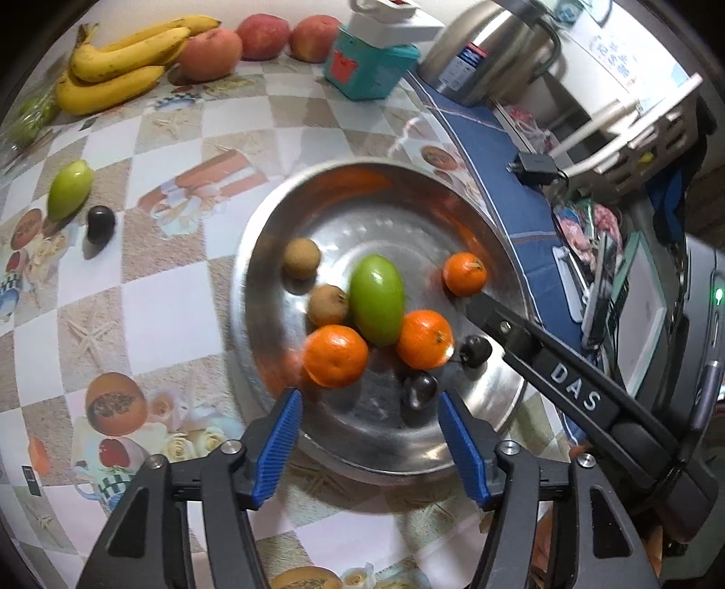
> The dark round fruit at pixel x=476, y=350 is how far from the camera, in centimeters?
20.5
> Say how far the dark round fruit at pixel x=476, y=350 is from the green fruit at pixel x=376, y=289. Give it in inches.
3.9
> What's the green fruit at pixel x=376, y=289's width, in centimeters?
3.4
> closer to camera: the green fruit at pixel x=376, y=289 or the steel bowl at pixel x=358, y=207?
green fruit
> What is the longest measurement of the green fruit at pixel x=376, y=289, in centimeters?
5.7
